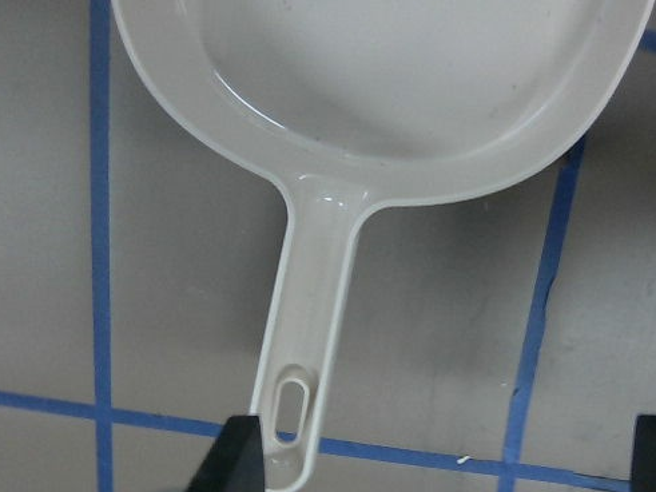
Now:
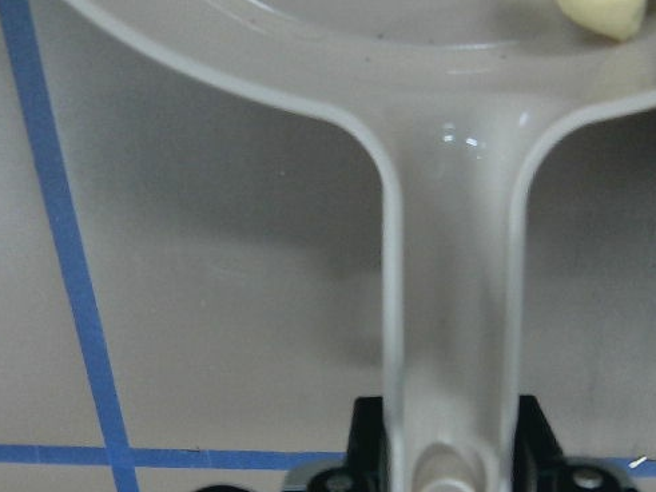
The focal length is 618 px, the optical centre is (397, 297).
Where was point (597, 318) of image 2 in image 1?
[435, 351]
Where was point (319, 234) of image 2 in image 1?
[262, 274]
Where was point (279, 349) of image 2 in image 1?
[225, 347]
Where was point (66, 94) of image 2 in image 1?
[119, 169]
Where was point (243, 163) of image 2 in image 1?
[220, 224]
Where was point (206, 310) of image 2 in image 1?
[181, 315]
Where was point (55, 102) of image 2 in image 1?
[111, 172]
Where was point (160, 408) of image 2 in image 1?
[139, 380]
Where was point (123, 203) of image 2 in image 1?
[141, 239]
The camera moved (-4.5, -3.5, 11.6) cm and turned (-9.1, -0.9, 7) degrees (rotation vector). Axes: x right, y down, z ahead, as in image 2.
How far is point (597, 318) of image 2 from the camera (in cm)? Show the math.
Same point in image 1: (435, 351)
Lens distortion: small
Without the rotation = (435, 351) rotated by (9.1, 0.9, -7) degrees = (445, 247)
Shift in x = 445 − 597 = -152 px
Pixels from centre = 445 − 397 = 48 px
Depth = (focal length × move right − pixels from centre × move ahead) ÷ shift = (618 × (-4.5) − 48 × 11.6) ÷ (-152) = (-2781 − 556.8) ÷ (-152) = -3337.8 ÷ (-152) = 22.0 cm
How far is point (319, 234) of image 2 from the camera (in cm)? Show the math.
Same point in image 1: (262, 274)
Lens distortion: small
Without the rotation = (262, 274) rotated by (9.1, 0.9, -7) degrees = (262, 191)
Shift in x = 262 − 319 = -57 px
Pixels from centre = 262 − 397 = -135 px
Depth = (focal length × move right − pixels from centre × move ahead) ÷ shift = (618 × (-4.5) − (-135) × 11.6) ÷ (-57) = (-2781 − (-1566)) ÷ (-57) = -1215 ÷ (-57) = 21.3 cm
